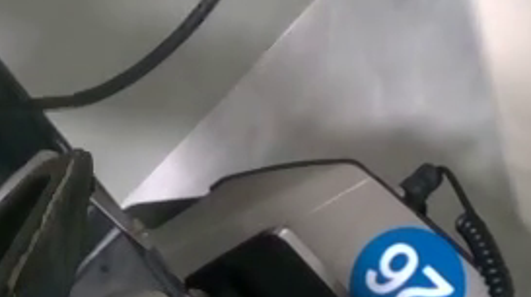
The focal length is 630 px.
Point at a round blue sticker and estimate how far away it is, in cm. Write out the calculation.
Position in the image: (405, 286)
Edge pixels: (351, 285), (465, 285)
Apparent size = 465 - 351 = 114 px
True size ≈ 9.4 cm
Distance = focal length × true size / apparent size = 630 × 9.4 / 114 = 51.9 cm
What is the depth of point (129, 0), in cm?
76.5
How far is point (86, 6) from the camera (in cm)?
73.7
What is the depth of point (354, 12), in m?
0.93
